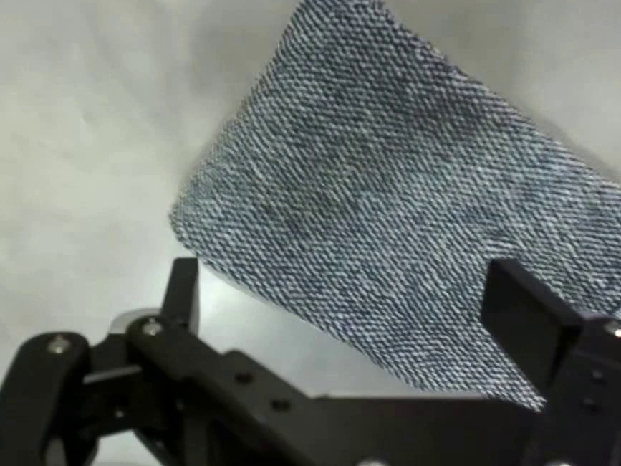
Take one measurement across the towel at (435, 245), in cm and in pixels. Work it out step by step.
Real span ≈ 14.9 cm
Edge pixels: (356, 347), (532, 123)
Span in pixels = √((532 - 356)² + (347 - 123)²) = 285 px
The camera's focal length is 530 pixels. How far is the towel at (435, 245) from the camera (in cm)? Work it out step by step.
Depth = focal length · real span / span in pixels = 530 · 14.9 / 285 = 27.7 cm
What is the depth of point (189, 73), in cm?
28.7
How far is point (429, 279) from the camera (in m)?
0.283
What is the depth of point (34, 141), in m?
0.297
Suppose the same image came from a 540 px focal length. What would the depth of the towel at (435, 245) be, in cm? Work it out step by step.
Depth = focal length · real span / span in pixels = 540 · 14.9 / 285 = 28.2 cm
